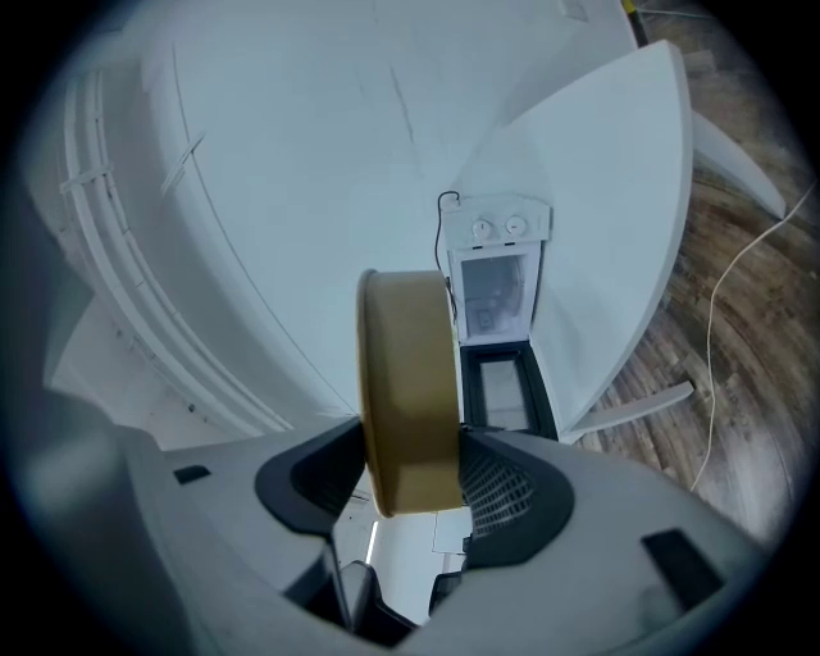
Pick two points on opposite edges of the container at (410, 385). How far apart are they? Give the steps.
Real span ≈ 5.2 cm
Edges: (359, 395), (457, 388)
Span in pixels = √((457 - 359)² + (395 - 388)²) = 98 px
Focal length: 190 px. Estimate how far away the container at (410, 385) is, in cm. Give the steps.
Distance = focal length × real span / span in pixels = 190 × 5.2 / 98 = 10.1 cm
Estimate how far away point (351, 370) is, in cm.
162.4
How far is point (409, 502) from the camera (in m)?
0.093
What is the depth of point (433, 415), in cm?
9.7
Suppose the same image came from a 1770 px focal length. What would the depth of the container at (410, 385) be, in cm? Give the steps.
Distance = focal length × real span / span in pixels = 1770 × 5.2 / 98 = 93.9 cm
